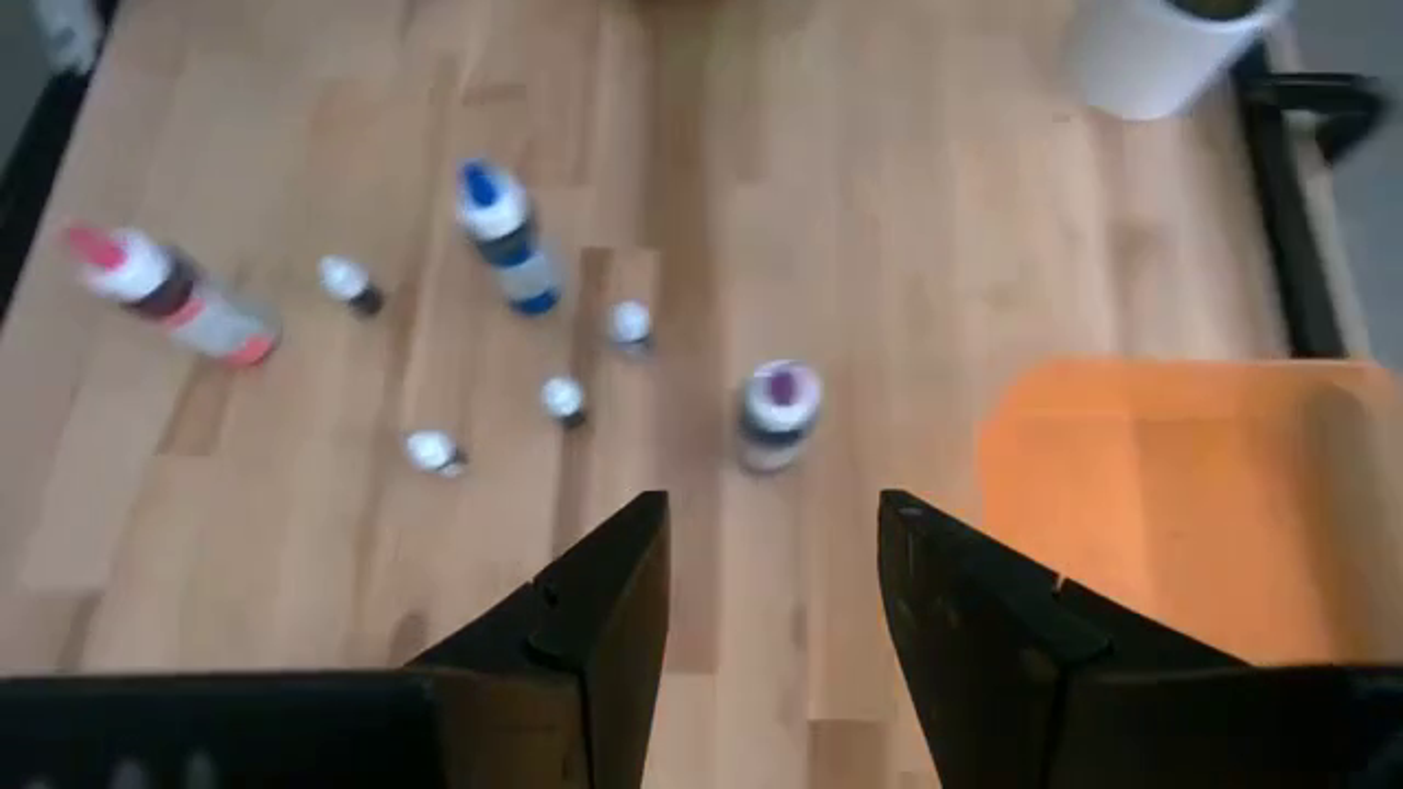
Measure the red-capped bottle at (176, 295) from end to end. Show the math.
Actual size ≈ 10.6 cm
Endpoints: (68, 232), (271, 350)
Apparent size = sqrt((271 - 68)^2 + (350 - 232)^2) = 235 px
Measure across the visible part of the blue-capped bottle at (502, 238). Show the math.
Actual size ≈ 2.9 cm
Endpoints: (478, 250), (533, 223)
Apparent size = sqrt((533 - 478)^2 + (250 - 223)^2) = 61 px
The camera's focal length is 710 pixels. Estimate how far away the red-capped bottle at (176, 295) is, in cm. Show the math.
Distance from the camera = focal length * actual size / apparent size = 710 * 10.6 / 235 = 32.0 cm
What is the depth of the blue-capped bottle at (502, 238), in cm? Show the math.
Distance from the camera = focal length * actual size / apparent size = 710 * 2.9 / 61 = 33.8 cm
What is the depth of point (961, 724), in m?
0.08
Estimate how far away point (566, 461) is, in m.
0.37
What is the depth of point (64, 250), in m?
0.40
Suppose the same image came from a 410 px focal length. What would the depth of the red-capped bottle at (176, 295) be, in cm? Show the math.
Distance from the camera = focal length * actual size / apparent size = 410 * 10.6 / 235 = 18.5 cm
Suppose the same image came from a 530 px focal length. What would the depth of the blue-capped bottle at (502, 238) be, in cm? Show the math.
Distance from the camera = focal length * actual size / apparent size = 530 * 2.9 / 61 = 25.2 cm
